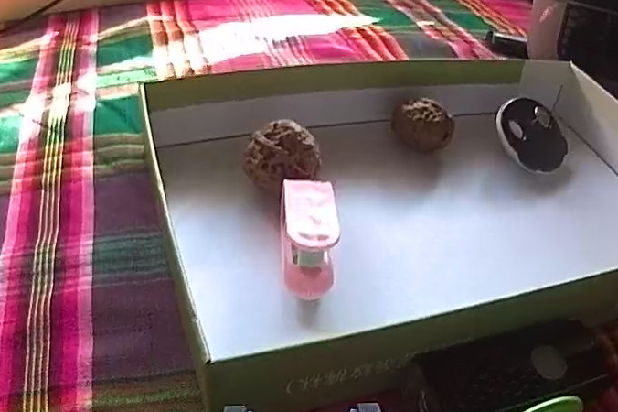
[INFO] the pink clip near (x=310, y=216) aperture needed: 1.8 cm.
